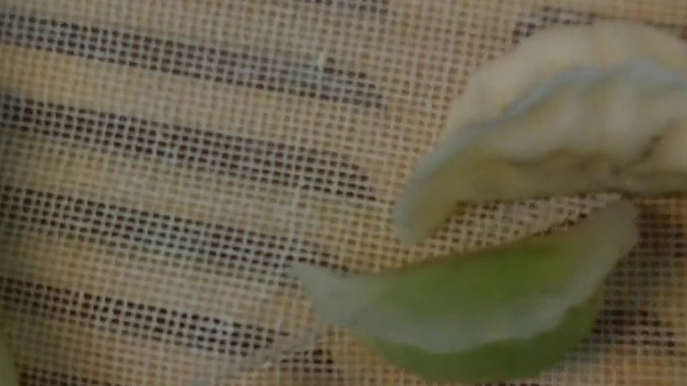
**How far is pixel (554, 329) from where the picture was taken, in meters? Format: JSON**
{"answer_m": 0.125}

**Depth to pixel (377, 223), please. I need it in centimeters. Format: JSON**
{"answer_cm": 14.0}

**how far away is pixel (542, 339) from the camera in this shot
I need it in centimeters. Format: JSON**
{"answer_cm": 12.5}

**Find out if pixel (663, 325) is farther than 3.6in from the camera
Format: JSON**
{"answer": true}

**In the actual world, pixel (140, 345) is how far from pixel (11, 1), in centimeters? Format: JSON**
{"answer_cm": 6.0}

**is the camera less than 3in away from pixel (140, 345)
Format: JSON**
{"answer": false}

